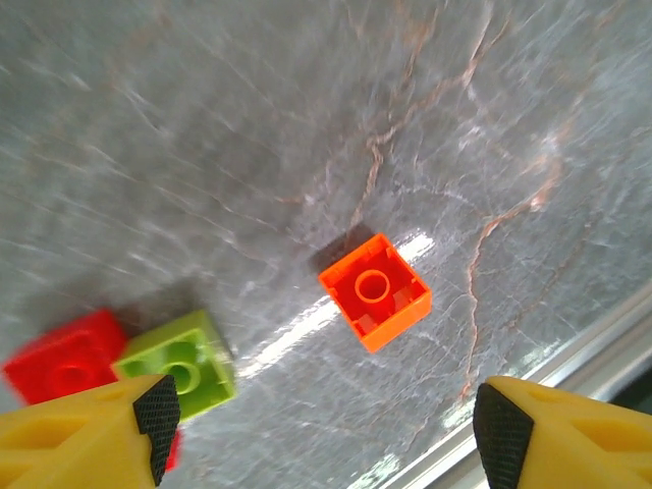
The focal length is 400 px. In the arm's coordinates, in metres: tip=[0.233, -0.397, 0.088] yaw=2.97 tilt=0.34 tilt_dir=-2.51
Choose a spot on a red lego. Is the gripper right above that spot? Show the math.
Red lego: at (64, 362)
Where the gripper would land: (283, 291)
Gap right in the image ≈ -0.079 m
Gap up in the image ≈ -0.013 m
Image right, in the arm's axes = (cos(yaw), sin(yaw)) = (cos(2.97), sin(2.97)) = (-0.985, 0.171)
Image up, in the arm's axes = (-sin(yaw), cos(yaw)) = (-0.171, -0.985)
Move = gap right × image right + gap up × image up = -0.079 × (-0.985, 0.171) + (-0.013) × (-0.171, -0.985) = (0.080, -0.001) m
Target = tip + move = (0.233, -0.397) + (0.080, -0.001) = (0.313, -0.398) m
Distance to move = √(0.080² + (-0.001)²) = 0.080 m
Lined up (within 0.02 m)? 0.080 ≥ 0.02, so no
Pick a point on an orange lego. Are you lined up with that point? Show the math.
Orange lego: at (379, 292)
Where the gripper would land: (283, 291)
Gap right in the image ≈ 0.034 m
Gap up in the image ≈ 0.002 m
Image right, in the arm's axes = (cos(yaw), sin(yaw)) = (cos(2.97), sin(2.97)) = (-0.985, 0.171)
Image up, in the arm's axes = (-sin(yaw), cos(yaw)) = (-0.171, -0.985)
Move = gap right × image right + gap up × image up = 0.034 × (-0.985, 0.171) + 0.002 × (-0.171, -0.985) = (-0.034, 0.004) m
Target = tip + move = (0.233, -0.397) + (-0.034, 0.004) = (0.199, -0.393) m
Distance to move = √((-0.034)² + 0.004²) = 0.034 m
Lined up (within 0.02 m)? 0.034 ≥ 0.02, so no
